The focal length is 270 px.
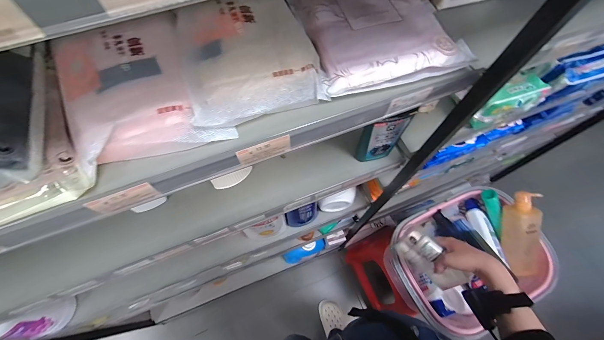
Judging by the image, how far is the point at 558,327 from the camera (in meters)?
1.320

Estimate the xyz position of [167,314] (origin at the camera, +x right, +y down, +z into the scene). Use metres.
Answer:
(-0.562, 0.603, 1.115)

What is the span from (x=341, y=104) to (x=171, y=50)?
0.183 m

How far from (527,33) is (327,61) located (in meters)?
0.189

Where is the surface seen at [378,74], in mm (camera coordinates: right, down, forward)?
(83, -105, 291)

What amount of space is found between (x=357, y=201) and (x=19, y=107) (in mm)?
673

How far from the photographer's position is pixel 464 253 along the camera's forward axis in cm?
51.4

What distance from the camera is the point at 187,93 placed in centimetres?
25.2

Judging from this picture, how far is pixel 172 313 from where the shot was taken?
1.121 metres

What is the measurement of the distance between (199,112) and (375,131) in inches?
10.94

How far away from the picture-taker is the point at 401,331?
0.430 metres

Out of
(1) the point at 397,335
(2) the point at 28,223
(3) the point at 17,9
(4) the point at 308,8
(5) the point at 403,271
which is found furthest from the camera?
(5) the point at 403,271

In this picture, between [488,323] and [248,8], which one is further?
[488,323]

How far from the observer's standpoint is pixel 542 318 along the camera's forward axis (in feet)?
4.386

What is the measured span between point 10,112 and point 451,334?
833 mm

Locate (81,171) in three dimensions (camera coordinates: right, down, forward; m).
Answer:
(-0.195, 0.002, 0.235)

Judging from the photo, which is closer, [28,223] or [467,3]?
[28,223]

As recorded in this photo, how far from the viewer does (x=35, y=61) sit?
0.802 feet

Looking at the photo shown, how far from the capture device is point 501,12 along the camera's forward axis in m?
0.395

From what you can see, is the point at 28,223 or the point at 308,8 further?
the point at 308,8

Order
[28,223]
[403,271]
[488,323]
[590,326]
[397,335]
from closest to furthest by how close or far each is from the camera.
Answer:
[28,223] → [397,335] → [488,323] → [403,271] → [590,326]

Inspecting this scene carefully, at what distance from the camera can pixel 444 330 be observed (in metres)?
0.635

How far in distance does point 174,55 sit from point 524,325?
2.066 feet
